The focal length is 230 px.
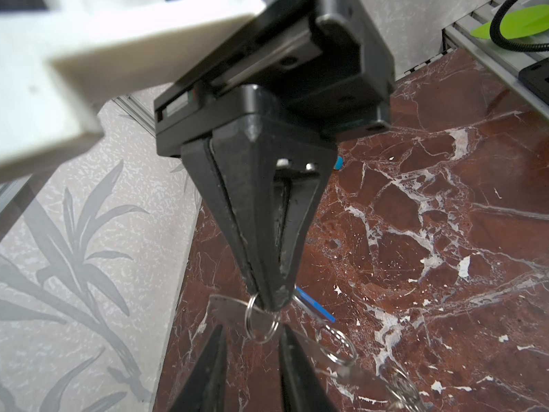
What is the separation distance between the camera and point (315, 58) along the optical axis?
0.079 metres

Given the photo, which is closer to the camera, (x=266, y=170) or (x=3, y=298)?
(x=266, y=170)

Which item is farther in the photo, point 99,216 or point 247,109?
point 99,216

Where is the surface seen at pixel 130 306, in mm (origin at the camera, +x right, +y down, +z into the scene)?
(-326, 212, 492)

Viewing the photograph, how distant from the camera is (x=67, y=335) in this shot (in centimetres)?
38.6

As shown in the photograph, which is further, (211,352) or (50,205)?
(50,205)

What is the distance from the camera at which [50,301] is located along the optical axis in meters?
0.378

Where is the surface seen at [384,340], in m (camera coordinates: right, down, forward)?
(0.139, 0.161, 0.312)

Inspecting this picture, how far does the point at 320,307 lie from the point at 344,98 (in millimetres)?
336

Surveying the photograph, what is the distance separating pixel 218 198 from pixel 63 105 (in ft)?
0.196

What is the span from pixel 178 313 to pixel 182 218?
0.268m

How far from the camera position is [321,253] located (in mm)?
419

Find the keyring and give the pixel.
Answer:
[353, 356]

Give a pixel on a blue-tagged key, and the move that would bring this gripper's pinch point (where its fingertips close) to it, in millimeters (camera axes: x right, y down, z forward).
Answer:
(314,305), offset (71, 95, 278)

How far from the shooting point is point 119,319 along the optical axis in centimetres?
46.6

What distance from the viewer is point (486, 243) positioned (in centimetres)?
31.2

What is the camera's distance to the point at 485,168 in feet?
1.170

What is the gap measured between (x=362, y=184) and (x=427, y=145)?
0.117 m

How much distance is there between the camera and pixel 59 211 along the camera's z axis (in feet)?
1.401
